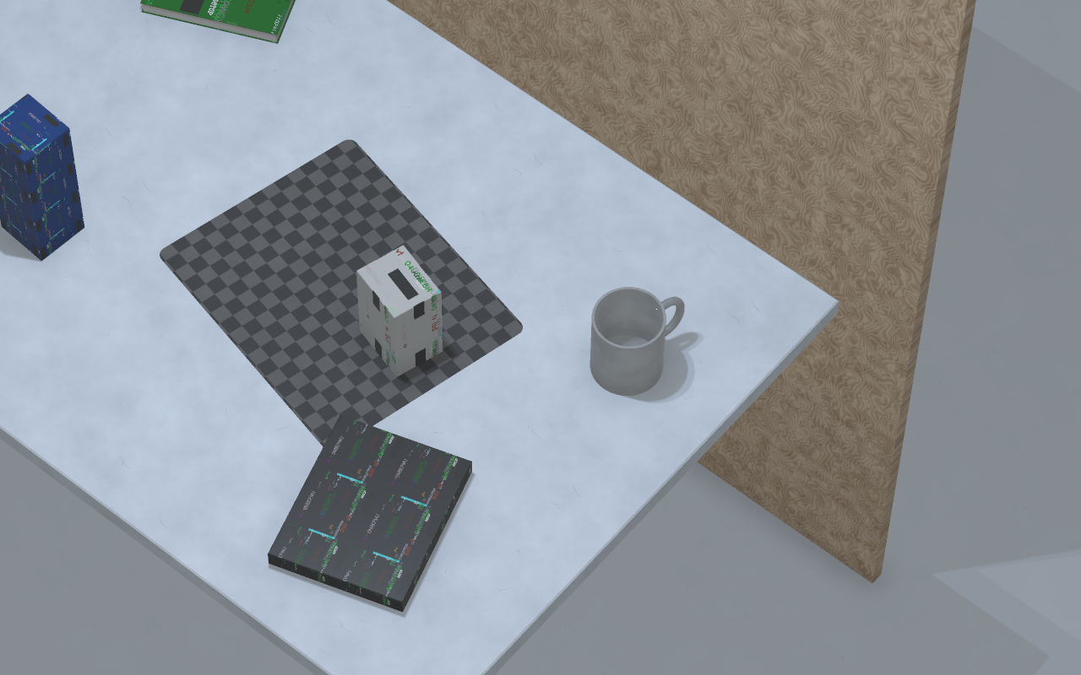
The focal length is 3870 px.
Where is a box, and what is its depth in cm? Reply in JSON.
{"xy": [370, 513], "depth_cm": 428.3}
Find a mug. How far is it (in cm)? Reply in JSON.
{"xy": [630, 339], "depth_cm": 443.7}
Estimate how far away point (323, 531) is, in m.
4.270
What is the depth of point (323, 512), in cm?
428.3
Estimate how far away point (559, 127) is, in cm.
460.9
